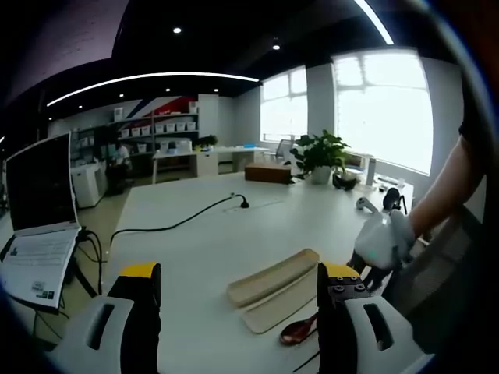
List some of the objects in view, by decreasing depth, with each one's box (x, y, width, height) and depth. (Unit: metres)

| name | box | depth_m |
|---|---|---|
| white storage bin | [176, 122, 10, 10] | 4.901 |
| office chair | [264, 136, 31, 28] | 3.299 |
| brown cardboard box | [245, 163, 46, 21] | 1.062 |
| green potted plant | [290, 129, 59, 55] | 1.001 |
| small dark plant pot | [332, 174, 26, 17] | 0.975 |
| wooden tray | [227, 249, 93, 58] | 0.292 |
| wooden tray | [242, 266, 75, 68] | 0.231 |

